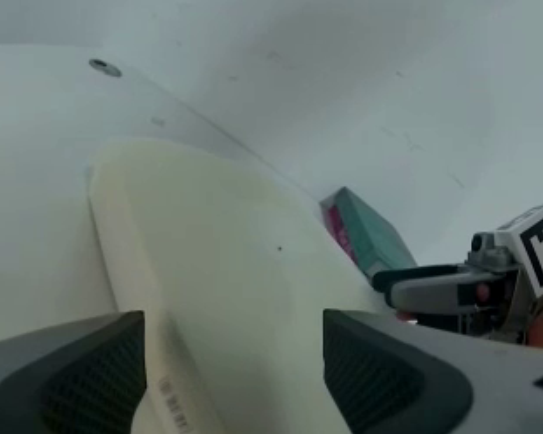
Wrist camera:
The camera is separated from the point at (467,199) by 0.586 metres.
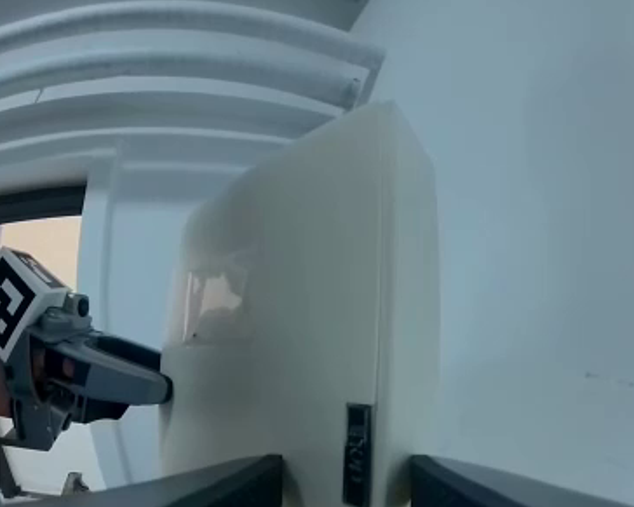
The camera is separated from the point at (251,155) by 1.237 metres.
